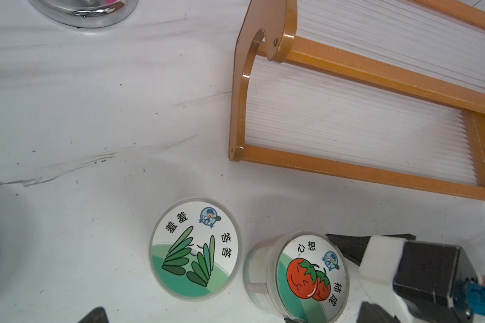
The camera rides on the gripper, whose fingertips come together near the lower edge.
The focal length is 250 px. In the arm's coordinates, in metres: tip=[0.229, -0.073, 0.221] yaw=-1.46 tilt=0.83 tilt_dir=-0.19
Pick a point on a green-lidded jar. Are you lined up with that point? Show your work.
Green-lidded jar: at (195, 249)
Going straight down, the gripper lands at: (184, 286)
Error right in the image: about 0.007 m
Error up in the image: about 0.027 m
Image right, in the arm's axes = (cos(yaw), sin(yaw)) = (cos(-1.46), sin(-1.46)) = (0.111, -0.994)
Image up, in the arm's axes = (-sin(yaw), cos(yaw)) = (0.994, 0.111)
Move = error right * image right + error up * image up = 0.007 * (0.111, -0.994) + 0.027 * (0.994, 0.111) = (0.028, -0.004) m
New position = tip + move = (0.229, -0.073) + (0.028, -0.004) = (0.257, -0.077) m
Length of the move = sqrt(0.028^2 + (-0.004)^2) = 0.028 m
Lined up (within 0.02 m)? 0.028 >= 0.02, so no
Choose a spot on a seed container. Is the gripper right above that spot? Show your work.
Seed container: at (311, 278)
Going straight down, the gripper lands at: (184, 286)
Error right in the image: about 0.116 m
Error up in the image: about 0.004 m
Image right, in the arm's axes = (cos(yaw), sin(yaw)) = (cos(-1.46), sin(-1.46)) = (0.111, -0.994)
Image up, in the arm's axes = (-sin(yaw), cos(yaw)) = (0.994, 0.111)
Move = error right * image right + error up * image up = 0.116 * (0.111, -0.994) + 0.004 * (0.994, 0.111) = (0.017, -0.115) m
New position = tip + move = (0.229, -0.073) + (0.017, -0.115) = (0.246, -0.188) m
Length of the move = sqrt(0.017^2 + (-0.115)^2) = 0.116 m
Lined up (within 0.02 m)? 0.116 >= 0.02, so no
